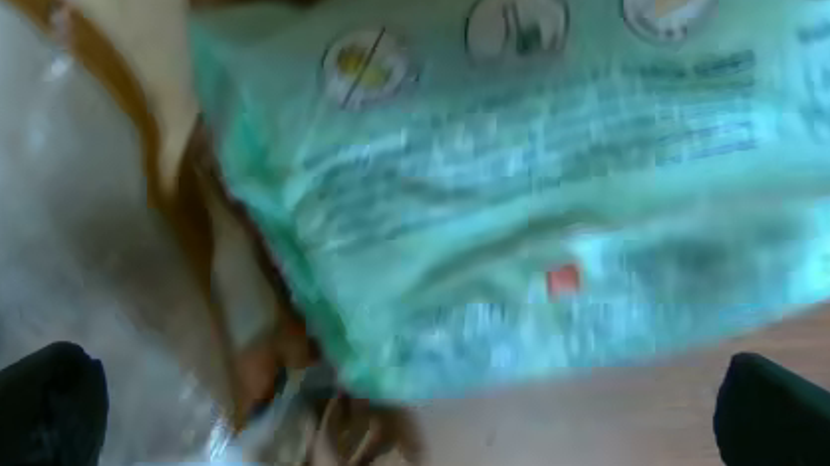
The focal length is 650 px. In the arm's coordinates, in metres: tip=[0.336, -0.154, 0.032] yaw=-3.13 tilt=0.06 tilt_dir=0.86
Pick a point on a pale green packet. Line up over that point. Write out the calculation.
Pale green packet: pixel (596, 141)
Going straight down, the gripper lands at: (407, 225)
Offset right in the picture ≈ 0.029 m
Offset up in the picture ≈ 0.030 m
Picture right, in the arm's axes = (cos(yaw), sin(yaw)) = (cos(-3.13), sin(-3.13)) = (-1.000, -0.012)
Picture up, in the arm's axes = (-sin(yaw), cos(yaw)) = (0.012, -1.000)
Move = offset right × picture right + offset up × picture up = 0.029 × (-1.000, -0.012) + 0.030 × (0.012, -1.000) = (-0.029, -0.030) m
Target = tip + move = (0.336, -0.154) + (-0.029, -0.030) = (0.307, -0.184) m
Distance to move = √((-0.029)² + (-0.030)²) = 0.042 m
Lined up before the move (within 0.02 m)? 0.042 ≥ 0.02, so no
